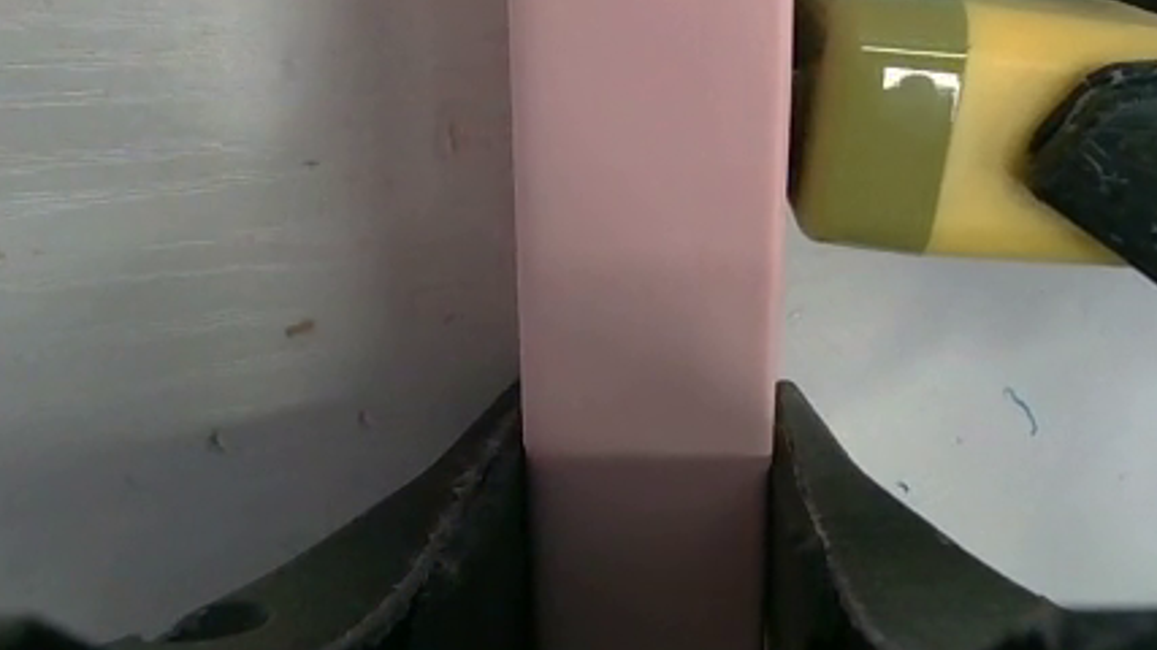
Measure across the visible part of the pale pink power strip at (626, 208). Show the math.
Physical size ≈ 2.6 cm
Edge pixels: (516, 208), (784, 208)
Size in the image = 784 − 516 = 268 px
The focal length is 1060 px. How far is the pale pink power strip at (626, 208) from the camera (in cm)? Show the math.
Distance = focal length × physical size / size in the image = 1060 × 2.6 / 268 = 10.3 cm
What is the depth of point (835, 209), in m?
0.108
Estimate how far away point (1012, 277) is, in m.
0.233
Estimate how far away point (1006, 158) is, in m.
0.106
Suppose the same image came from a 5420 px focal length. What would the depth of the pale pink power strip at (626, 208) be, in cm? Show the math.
Distance = focal length × physical size / size in the image = 5420 × 2.6 / 268 = 52.6 cm
